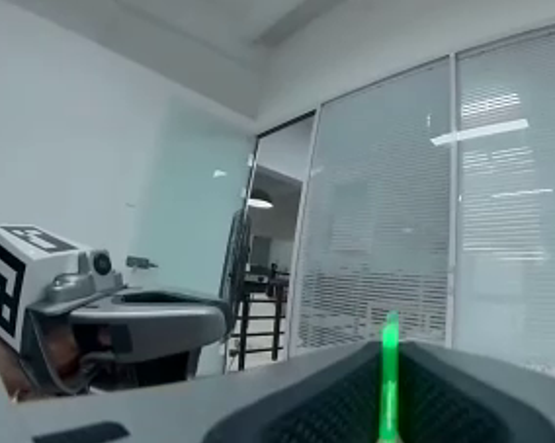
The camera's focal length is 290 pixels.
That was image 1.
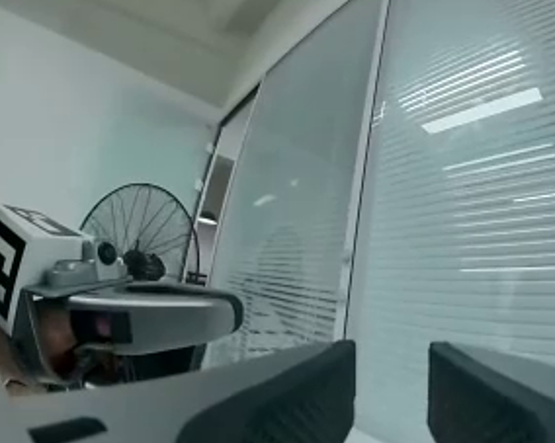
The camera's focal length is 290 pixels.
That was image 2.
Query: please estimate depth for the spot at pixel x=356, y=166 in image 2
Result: 0.76 m.
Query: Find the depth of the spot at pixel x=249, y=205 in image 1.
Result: 2.59 m.
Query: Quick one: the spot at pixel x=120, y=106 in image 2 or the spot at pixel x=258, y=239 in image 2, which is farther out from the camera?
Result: The spot at pixel x=120, y=106 in image 2.
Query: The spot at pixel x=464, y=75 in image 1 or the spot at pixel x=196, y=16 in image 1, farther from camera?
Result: The spot at pixel x=196, y=16 in image 1.
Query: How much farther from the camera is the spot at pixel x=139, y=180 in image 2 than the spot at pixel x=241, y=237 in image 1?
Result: 0.56 m.
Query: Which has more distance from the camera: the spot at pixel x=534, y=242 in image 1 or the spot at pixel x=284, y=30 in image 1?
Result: The spot at pixel x=284, y=30 in image 1.
